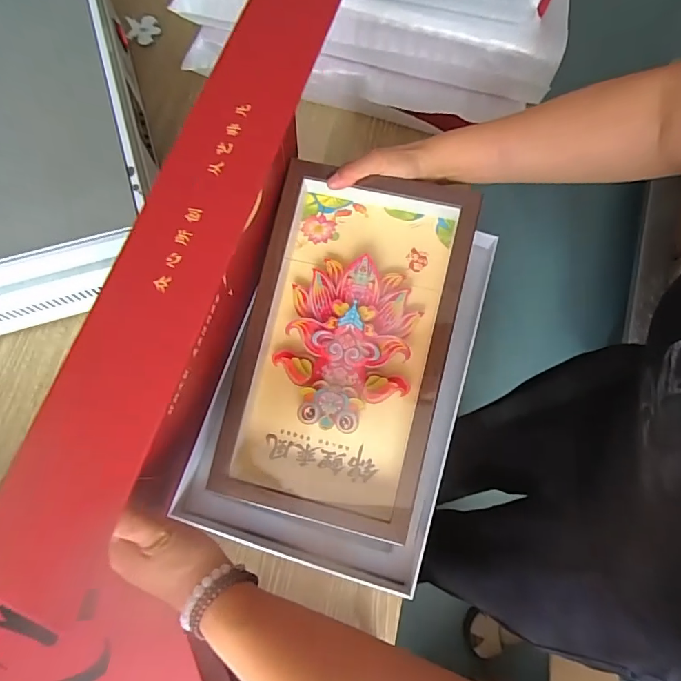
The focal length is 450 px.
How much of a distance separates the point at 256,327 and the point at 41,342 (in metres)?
0.278

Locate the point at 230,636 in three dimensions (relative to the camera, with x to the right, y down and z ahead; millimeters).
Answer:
(-69, 186, 281)

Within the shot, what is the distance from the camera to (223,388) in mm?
482

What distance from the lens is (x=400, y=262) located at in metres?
0.488

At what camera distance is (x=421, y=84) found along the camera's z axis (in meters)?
0.582

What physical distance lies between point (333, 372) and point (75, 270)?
28.8 cm

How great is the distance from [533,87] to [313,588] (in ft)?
2.079

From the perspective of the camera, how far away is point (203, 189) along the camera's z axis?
23.5 centimetres

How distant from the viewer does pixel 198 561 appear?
0.319 meters

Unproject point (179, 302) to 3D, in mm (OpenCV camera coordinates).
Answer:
(-78, -18, 217)

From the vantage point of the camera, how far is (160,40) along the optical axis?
0.690m

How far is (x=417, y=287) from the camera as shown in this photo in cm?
47.5

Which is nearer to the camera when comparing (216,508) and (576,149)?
(576,149)

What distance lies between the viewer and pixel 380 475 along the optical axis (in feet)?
1.523

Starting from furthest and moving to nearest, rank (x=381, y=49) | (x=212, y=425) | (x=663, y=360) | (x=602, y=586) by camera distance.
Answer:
(x=381, y=49) → (x=212, y=425) → (x=602, y=586) → (x=663, y=360)

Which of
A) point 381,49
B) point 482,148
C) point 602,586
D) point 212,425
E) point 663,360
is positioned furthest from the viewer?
point 381,49

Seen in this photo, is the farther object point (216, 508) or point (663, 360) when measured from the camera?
point (216, 508)

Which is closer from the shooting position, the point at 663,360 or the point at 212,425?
the point at 663,360

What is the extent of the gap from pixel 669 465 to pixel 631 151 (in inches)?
10.71

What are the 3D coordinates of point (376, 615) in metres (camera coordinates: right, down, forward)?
(0.038, 0.291, 0.476)

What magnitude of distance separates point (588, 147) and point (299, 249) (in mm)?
288

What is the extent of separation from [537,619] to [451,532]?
13.2cm

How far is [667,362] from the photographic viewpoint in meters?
0.235
